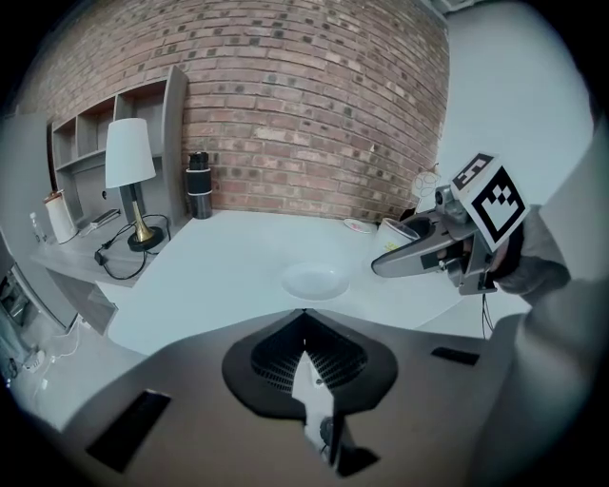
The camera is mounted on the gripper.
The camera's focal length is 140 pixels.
Pixel (277, 262) is at a depth of 37 cm.
Pixel (381, 160) sits deeper in the scene than pixel (265, 298), by 35 cm.
The estimated depth of pixel (256, 260) from the camera is 36 cm.
The distance from the camera to pixel (339, 147) is 56 cm.
Pixel (362, 172) appears at a camera distance of 64 cm.
